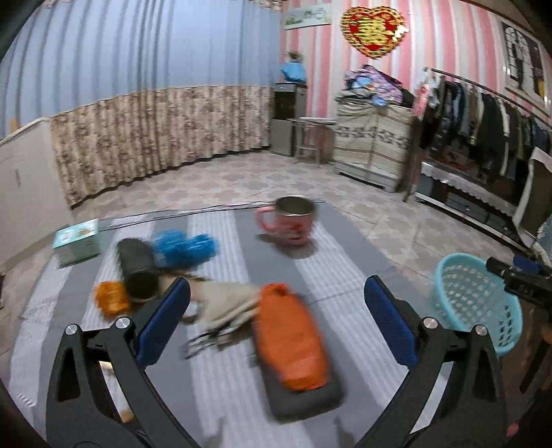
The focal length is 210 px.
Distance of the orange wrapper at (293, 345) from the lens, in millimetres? I'd say 180 mm.
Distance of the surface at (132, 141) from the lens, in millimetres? I'd say 1729 mm.
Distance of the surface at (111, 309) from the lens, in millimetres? I'd say 200 mm.
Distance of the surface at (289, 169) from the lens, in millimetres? I'd say 2334 mm.
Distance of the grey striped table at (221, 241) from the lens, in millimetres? I'd say 378 mm.
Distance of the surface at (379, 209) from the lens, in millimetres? I'd say 1590 mm.
